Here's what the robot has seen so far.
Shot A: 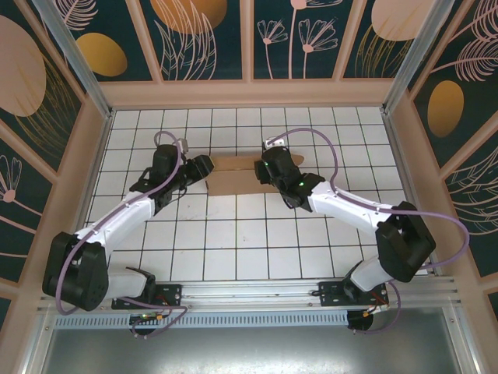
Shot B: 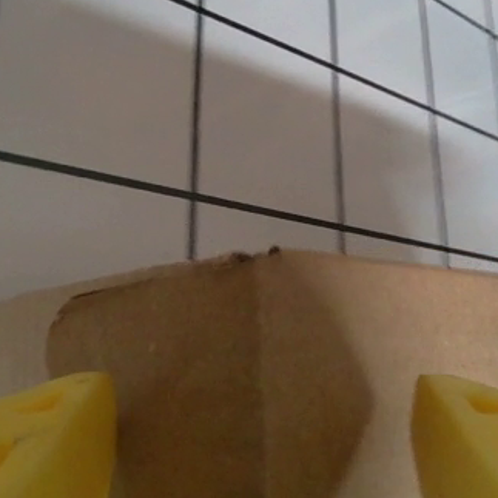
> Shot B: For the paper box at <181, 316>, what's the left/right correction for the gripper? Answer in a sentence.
For the fingers to line up with the paper box at <181, 316>, the hand should shift 1.3 centimeters to the left.
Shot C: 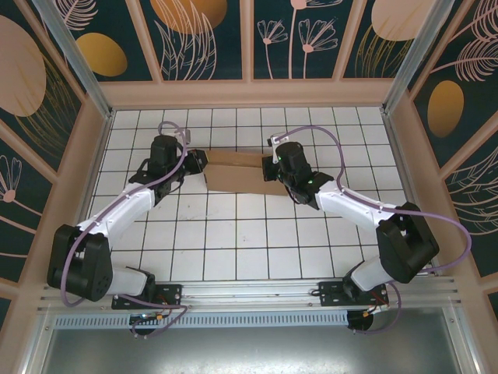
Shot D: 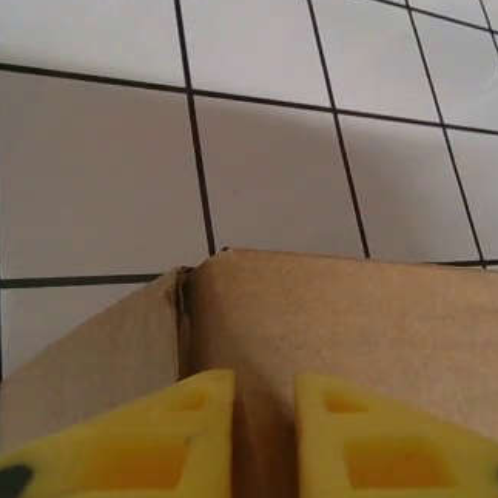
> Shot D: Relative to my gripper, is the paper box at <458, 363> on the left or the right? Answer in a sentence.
To bring the tool in line with the paper box at <458, 363>, nudge it right.
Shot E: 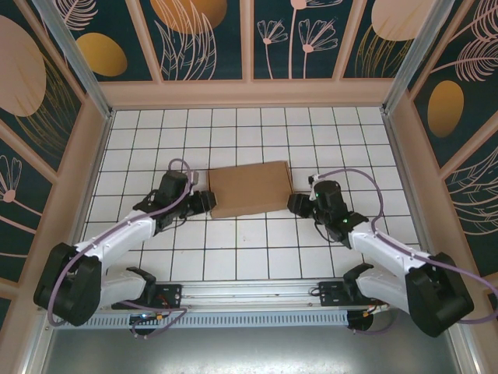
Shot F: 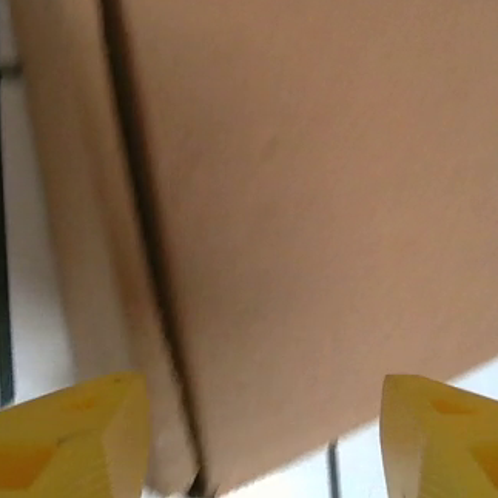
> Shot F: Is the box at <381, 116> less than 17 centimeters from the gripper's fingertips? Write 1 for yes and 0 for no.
1
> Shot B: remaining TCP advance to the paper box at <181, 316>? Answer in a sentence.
Projected onto the approach axis, the distance from the fingertips to the paper box at <181, 316> comes to 0.6 centimeters.
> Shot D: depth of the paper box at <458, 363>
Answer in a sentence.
The distance from the camera to the paper box at <458, 363> is 12.1 centimeters.
